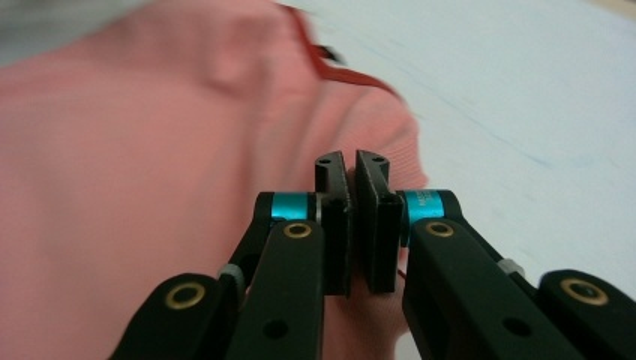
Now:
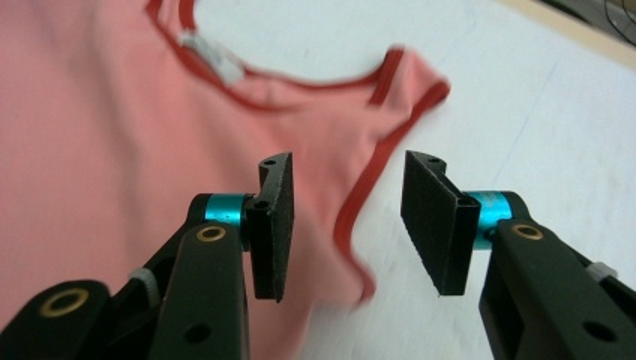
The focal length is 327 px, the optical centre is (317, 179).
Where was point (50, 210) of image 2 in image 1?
[222, 236]
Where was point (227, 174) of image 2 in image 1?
hidden
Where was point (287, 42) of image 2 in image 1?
[442, 85]
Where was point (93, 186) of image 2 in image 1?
hidden
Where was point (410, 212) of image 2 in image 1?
on the gripper
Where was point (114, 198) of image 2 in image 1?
hidden
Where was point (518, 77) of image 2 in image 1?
out of view
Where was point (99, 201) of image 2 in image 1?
hidden
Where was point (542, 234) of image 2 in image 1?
on the gripper
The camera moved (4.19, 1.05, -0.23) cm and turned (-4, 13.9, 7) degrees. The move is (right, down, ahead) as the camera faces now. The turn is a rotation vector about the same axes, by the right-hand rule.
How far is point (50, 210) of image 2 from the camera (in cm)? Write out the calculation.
In image 1: (222, 236)
Lens distortion: small
Corrected for the turn = (222, 236) rotated by (4, -13.9, -7) degrees = (137, 235)
Parallax in x = 137 - 50 = 87 px
Pixels from centre = 137 - 317 = -180 px
Depth = (focal length * move right - pixels from centre * move ahead) / parallax = (327 * 4.19 - (-180) * (-0.23)) / 87 = (1370.13 - 41.4) / 87 = 1328.73 / 87 = 15.3 cm
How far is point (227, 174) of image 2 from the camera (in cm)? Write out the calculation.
In image 1: hidden, so can't triangulate
Depth ~ 16.8 cm
